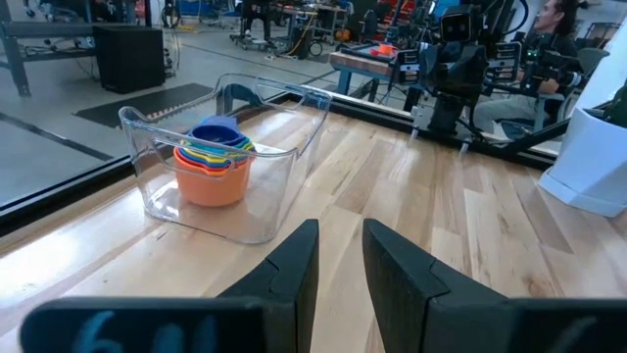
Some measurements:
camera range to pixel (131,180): 15.0 inches.
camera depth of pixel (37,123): 82.3 inches.
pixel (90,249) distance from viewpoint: 11.0 inches.
